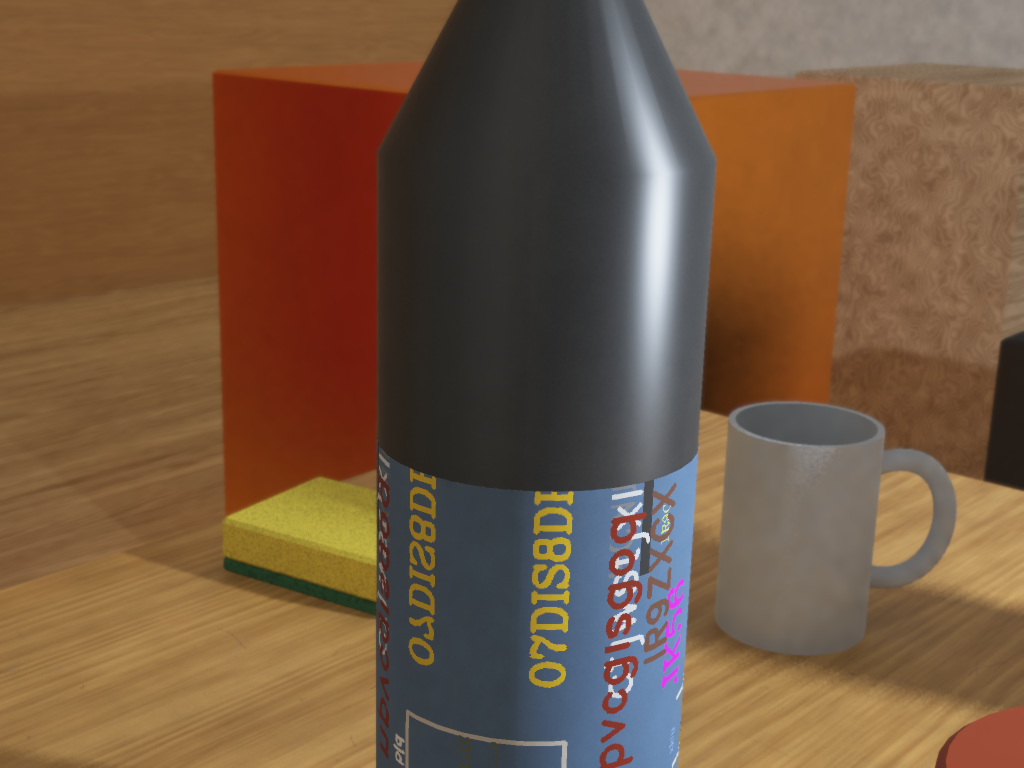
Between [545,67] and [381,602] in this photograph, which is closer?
[545,67]

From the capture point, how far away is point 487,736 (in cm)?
38.0

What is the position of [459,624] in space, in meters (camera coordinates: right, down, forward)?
(-0.013, 0.062, 0.374)

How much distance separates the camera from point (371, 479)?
82.1 cm

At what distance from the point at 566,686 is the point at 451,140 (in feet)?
0.46

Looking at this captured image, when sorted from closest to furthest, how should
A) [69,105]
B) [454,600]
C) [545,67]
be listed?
[545,67] → [454,600] → [69,105]

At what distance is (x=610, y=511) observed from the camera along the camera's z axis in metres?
0.36

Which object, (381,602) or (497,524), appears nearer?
(497,524)

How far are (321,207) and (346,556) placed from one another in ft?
3.88

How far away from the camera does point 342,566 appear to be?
0.65 meters

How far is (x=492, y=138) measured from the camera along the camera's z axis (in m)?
0.34

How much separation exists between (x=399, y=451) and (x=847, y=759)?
256 mm

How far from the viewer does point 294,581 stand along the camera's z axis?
0.67 m

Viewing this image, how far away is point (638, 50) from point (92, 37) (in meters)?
3.77

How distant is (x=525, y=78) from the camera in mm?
344

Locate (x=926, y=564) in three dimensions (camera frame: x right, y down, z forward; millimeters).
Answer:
(183, 80, 644)

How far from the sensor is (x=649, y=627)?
38.2 cm
